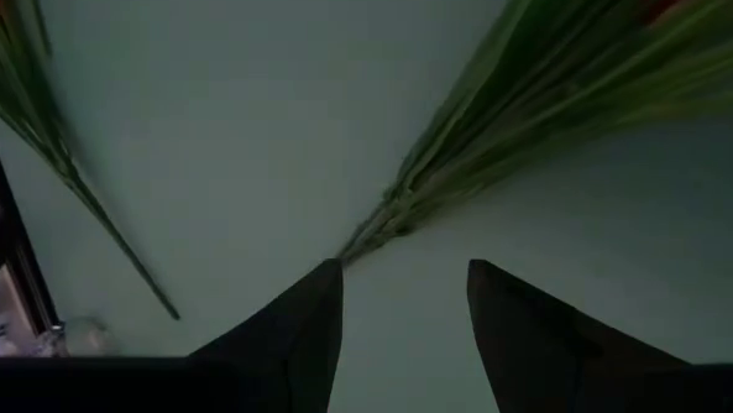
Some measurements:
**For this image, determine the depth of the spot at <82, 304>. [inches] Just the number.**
15.1

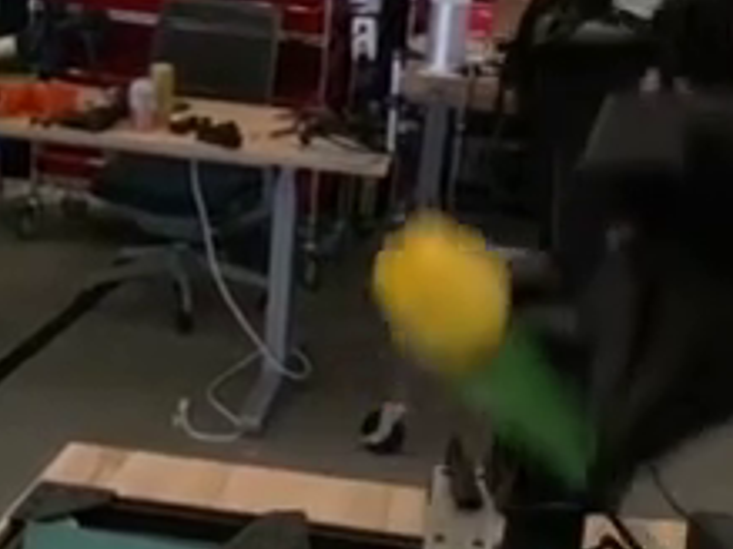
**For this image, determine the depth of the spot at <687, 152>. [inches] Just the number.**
14.5

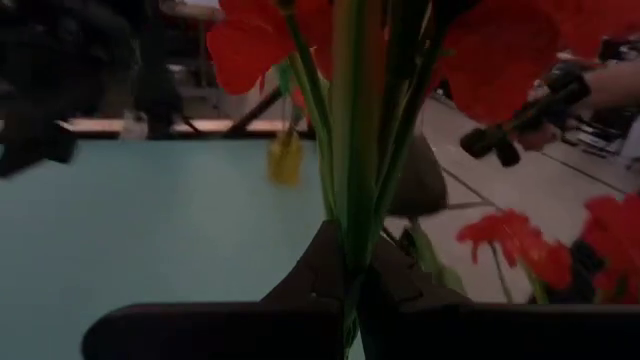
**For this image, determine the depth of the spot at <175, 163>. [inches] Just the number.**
26.7

